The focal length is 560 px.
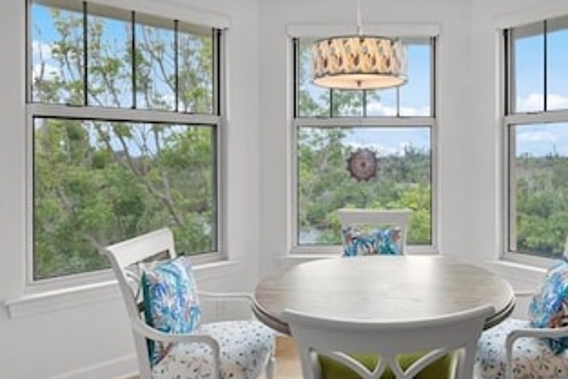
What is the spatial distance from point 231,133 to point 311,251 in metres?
1.03

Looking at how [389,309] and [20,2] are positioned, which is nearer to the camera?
[389,309]

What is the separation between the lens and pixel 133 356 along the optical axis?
376 cm

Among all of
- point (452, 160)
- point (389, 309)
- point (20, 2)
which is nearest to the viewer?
point (389, 309)

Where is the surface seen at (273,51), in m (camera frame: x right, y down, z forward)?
(-0.06, -1.01, 4.15)

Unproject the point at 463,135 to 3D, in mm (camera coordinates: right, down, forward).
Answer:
(1295, -390, 3888)

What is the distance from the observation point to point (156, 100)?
386 centimetres

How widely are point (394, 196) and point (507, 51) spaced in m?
1.32

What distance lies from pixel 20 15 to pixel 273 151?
5.65 ft

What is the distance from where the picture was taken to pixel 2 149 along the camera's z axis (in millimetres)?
3291

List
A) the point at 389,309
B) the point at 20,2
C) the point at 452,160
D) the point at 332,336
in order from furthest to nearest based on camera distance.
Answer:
the point at 452,160 > the point at 20,2 > the point at 389,309 > the point at 332,336

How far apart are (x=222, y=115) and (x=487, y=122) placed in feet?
6.11

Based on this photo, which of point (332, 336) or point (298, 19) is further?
point (298, 19)

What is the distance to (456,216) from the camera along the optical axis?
392 cm

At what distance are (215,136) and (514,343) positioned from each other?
8.40 ft

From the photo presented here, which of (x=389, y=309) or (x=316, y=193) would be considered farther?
(x=316, y=193)

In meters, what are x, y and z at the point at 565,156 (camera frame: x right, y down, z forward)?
(1.83, -0.21, 3.41)

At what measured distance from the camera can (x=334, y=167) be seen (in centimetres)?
418

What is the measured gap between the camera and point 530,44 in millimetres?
3581

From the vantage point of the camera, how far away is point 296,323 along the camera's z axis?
56.2 inches

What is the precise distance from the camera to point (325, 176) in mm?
4195

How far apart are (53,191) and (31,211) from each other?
163 millimetres

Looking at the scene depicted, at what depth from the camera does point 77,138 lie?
3.60 meters
